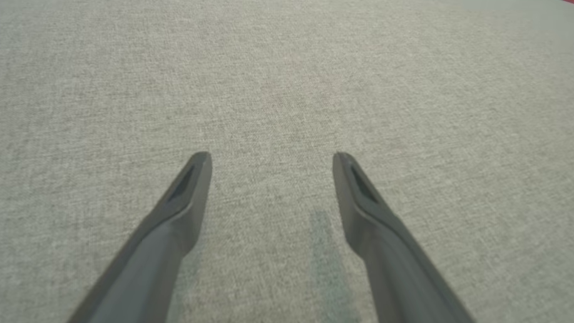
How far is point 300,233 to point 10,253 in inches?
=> The 3D distance between point 300,233 and point 10,253 comes to 3.8 inches.
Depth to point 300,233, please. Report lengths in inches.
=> The distance from the camera to point 300,233 is 4.5 inches.
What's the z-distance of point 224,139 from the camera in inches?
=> From where the picture was taken, point 224,139 is about 5.3 inches away.
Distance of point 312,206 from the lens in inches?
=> The z-distance from the camera to point 312,206 is 4.8 inches.
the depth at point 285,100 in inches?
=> Point 285,100 sits 6.3 inches from the camera.
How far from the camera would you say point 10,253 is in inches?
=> From the viewpoint of this photo, point 10,253 is 3.5 inches away.
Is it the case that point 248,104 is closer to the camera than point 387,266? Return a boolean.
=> False
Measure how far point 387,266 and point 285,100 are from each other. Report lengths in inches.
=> The estimated distance from point 285,100 to point 387,266 is 4.3 inches.
